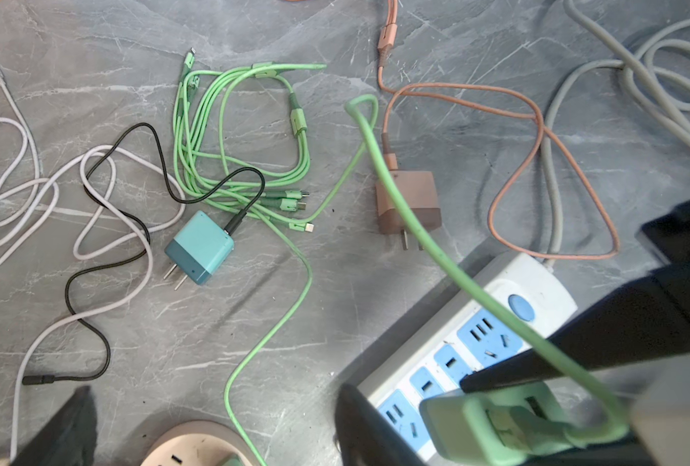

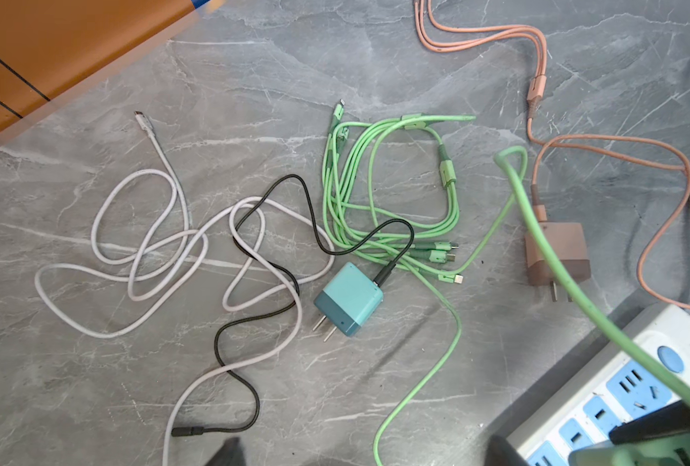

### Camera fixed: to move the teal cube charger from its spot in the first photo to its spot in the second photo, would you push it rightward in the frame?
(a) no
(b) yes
(b) yes

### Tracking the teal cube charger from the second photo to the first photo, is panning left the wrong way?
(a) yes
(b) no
(b) no

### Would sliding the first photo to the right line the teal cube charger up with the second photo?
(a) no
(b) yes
(b) yes

